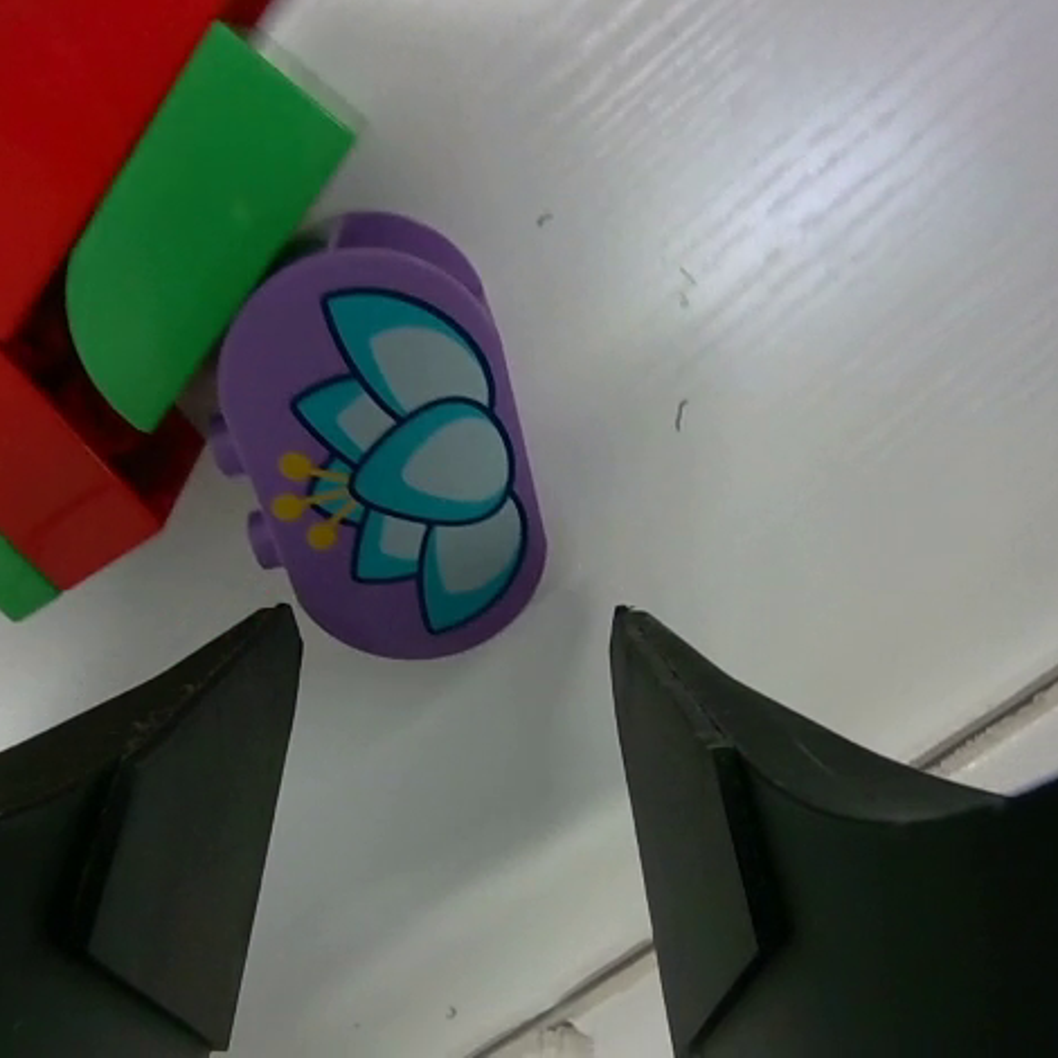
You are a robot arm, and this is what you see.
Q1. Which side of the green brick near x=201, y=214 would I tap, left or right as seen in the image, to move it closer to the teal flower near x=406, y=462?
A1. left

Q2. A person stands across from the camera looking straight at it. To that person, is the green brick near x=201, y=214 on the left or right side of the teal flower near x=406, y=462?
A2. right

